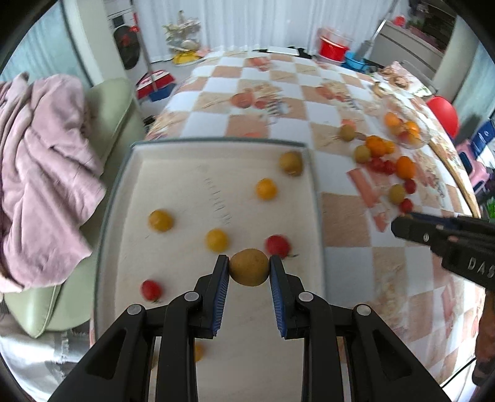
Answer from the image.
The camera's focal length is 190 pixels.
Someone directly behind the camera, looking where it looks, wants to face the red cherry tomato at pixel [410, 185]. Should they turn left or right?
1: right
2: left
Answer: 1
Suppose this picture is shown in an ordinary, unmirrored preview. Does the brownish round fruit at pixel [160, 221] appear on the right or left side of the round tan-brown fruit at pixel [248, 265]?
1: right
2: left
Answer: 2
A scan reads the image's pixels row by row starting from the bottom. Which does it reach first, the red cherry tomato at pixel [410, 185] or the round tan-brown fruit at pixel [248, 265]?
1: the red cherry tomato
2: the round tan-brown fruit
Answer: 2
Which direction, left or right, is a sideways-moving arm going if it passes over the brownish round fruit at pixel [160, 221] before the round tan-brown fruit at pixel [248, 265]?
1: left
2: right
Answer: 2
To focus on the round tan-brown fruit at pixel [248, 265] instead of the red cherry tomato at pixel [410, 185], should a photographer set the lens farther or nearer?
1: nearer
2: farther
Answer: 1
